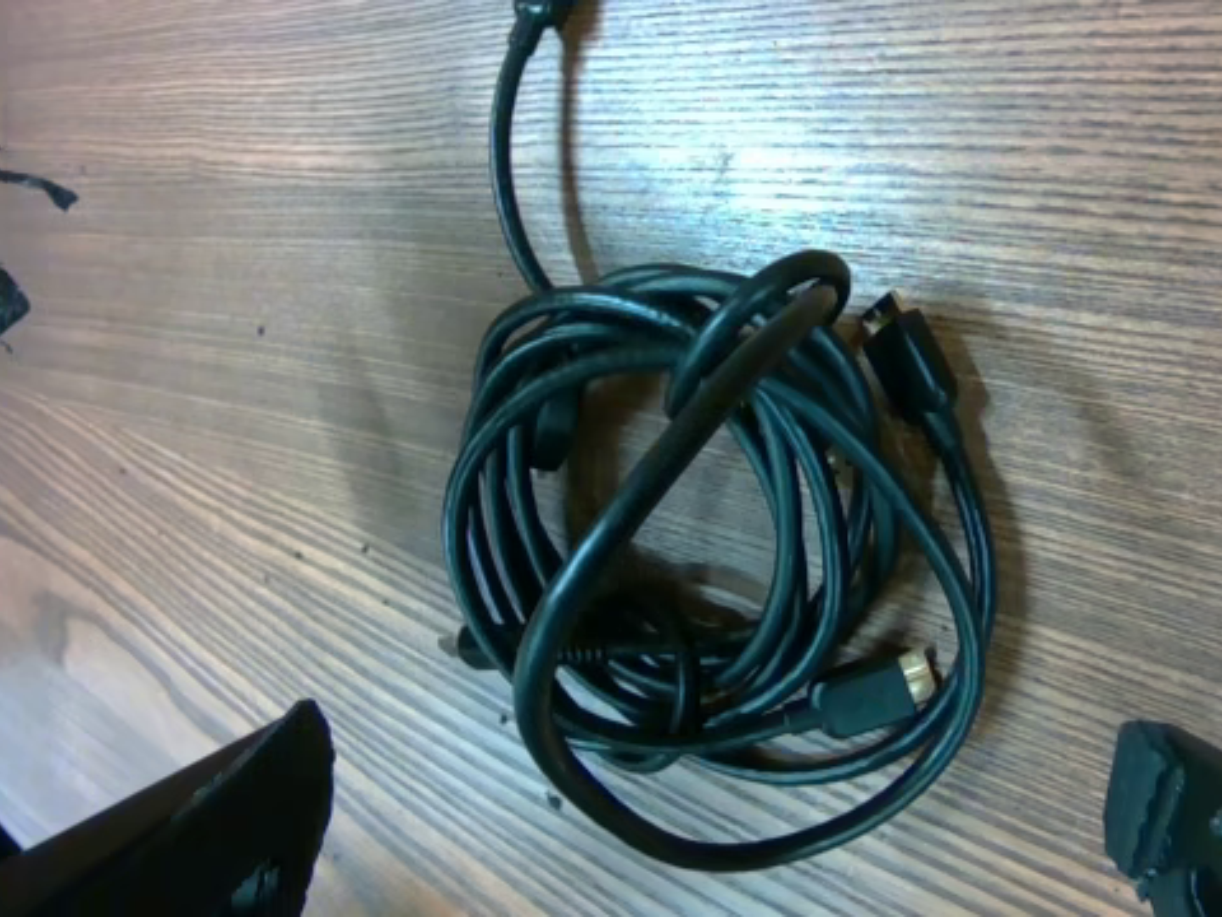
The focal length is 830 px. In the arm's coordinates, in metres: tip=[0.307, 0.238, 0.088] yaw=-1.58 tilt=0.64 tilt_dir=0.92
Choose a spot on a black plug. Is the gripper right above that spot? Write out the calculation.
Black plug: pixel (902, 347)
Spot straight below the gripper: (947, 605)
Gap right in the image ≈ -0.011 m
Gap up in the image ≈ 0.052 m
Image right, in the arm's axes = (cos(yaw), sin(yaw)) = (cos(-1.58), sin(-1.58)) = (-0.009, -1.000)
Image up, in the arm's axes = (-sin(yaw), cos(yaw)) = (1.000, -0.009)
Move = gap right × image right + gap up × image up = -0.011 × (-0.009, -1.000) + 0.052 × (1.000, -0.009) = (0.052, 0.011) m
Target = tip + move = (0.307, 0.238) + (0.052, 0.011) = (0.359, 0.249) m
Length of the move = √(0.052² + 0.011²) = 0.053 m
Lined up (within 0.02 m)? 0.053 ≥ 0.02, so no
